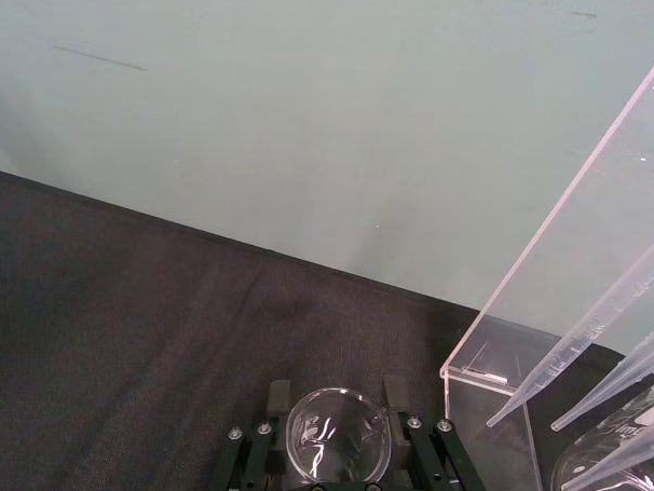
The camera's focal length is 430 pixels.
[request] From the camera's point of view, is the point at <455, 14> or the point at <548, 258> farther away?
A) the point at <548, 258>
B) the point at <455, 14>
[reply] B
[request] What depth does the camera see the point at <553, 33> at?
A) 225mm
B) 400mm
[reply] B
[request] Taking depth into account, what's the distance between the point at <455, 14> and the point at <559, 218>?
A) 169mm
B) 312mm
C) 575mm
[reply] B
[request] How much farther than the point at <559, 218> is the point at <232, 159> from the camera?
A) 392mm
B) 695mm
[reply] A
